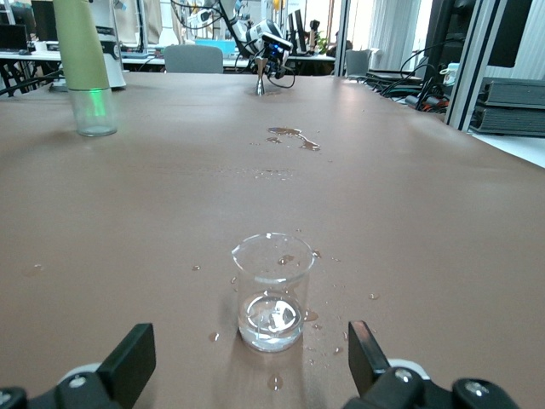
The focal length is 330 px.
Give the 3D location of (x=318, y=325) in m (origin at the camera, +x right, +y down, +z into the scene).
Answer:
(0.032, 0.085, 0.235)

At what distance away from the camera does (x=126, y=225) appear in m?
0.34

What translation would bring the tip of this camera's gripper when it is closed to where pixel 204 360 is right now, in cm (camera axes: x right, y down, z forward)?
(-3.3, 3.7, 4.3)

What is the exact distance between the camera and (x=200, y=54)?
2.52 metres

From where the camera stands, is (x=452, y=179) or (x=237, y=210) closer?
(x=237, y=210)

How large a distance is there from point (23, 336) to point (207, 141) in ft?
1.52

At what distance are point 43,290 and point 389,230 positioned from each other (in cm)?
32.3

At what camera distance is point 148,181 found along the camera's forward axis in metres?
0.45

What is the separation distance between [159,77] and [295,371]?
156.9 cm

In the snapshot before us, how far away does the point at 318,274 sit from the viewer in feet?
0.93

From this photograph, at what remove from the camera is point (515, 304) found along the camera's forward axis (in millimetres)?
259

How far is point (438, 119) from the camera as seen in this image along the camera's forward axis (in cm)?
85.7

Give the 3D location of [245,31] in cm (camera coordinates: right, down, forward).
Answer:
(-9.9, -60.8, 113.9)

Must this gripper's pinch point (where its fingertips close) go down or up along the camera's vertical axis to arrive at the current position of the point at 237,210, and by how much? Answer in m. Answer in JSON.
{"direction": "up", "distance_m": 0.055}

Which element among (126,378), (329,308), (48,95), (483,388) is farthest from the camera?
(48,95)

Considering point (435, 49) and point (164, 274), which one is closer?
point (164, 274)

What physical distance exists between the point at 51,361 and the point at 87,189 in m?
0.27

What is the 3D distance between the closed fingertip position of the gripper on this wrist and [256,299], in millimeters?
87

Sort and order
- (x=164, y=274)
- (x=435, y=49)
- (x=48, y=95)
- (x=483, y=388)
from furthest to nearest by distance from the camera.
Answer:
(x=435, y=49), (x=48, y=95), (x=164, y=274), (x=483, y=388)

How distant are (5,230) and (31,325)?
0.508 feet

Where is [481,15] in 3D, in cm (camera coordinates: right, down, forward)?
(41.8, -38.3, 65.9)

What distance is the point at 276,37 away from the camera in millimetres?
1097

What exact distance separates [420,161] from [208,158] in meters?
0.36

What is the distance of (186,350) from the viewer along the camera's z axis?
211 millimetres

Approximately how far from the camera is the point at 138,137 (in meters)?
0.63

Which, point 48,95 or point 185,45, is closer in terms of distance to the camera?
point 48,95

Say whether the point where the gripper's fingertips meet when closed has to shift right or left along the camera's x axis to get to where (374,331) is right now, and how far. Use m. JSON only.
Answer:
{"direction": "right", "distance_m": 0.081}
